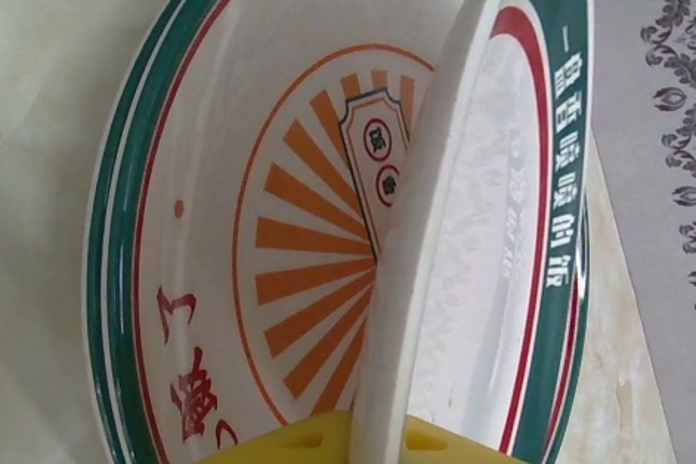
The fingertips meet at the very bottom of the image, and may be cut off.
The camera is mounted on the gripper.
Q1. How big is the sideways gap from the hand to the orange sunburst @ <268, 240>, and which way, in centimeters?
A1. Left by 2.4 centimeters

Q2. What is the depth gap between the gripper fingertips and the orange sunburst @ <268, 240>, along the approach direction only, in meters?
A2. 0.057 meters

